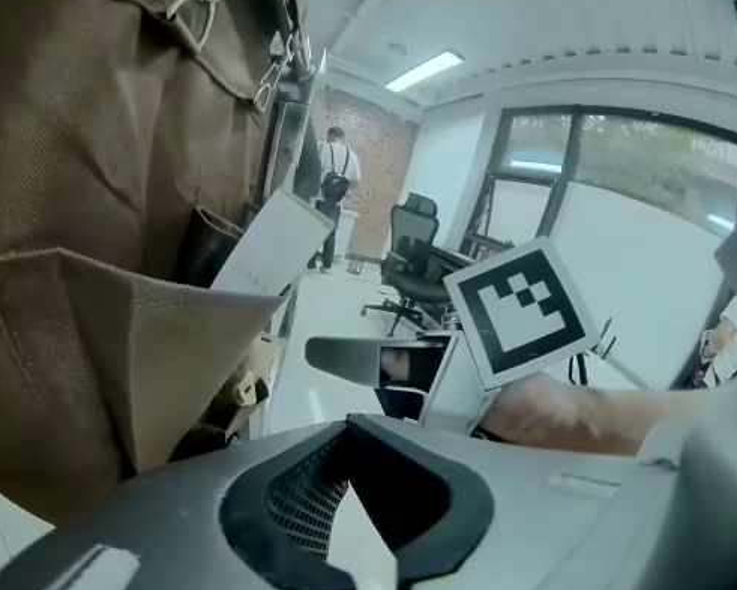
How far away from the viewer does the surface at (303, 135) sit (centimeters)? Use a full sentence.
The surface at (303, 135) appears at a camera distance of 23.1 cm.
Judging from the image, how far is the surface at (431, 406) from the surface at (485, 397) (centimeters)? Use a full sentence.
Between the surface at (431, 406) and the surface at (485, 397), the distance is 2.8 cm.
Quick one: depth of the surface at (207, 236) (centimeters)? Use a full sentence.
The camera sees the surface at (207, 236) at a depth of 11.0 cm.
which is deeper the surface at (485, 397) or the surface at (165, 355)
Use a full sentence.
Of the surface at (485, 397) and the surface at (165, 355), the one with the larger depth is the surface at (485, 397).
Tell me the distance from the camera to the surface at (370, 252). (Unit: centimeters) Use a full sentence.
Looking through the camera, the surface at (370, 252) is about 375.0 cm away.
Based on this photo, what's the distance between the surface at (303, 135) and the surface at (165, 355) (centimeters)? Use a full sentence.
The actual distance between the surface at (303, 135) and the surface at (165, 355) is close to 27.3 cm.
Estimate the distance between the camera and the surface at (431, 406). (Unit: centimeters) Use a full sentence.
The z-distance from the camera to the surface at (431, 406) is 11.3 cm.
